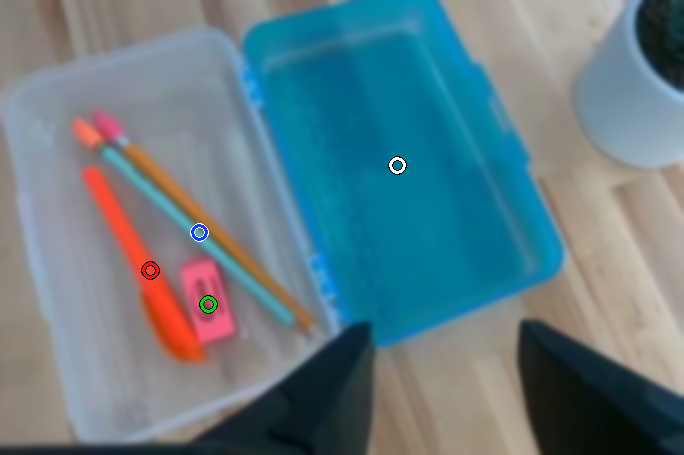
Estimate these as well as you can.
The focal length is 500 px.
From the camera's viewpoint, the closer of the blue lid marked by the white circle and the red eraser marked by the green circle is the red eraser.
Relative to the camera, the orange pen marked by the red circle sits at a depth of 11.0 in.
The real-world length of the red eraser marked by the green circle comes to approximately 1.9 in.
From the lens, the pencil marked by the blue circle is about 11.3 in away.
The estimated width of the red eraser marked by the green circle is 0.8 in.
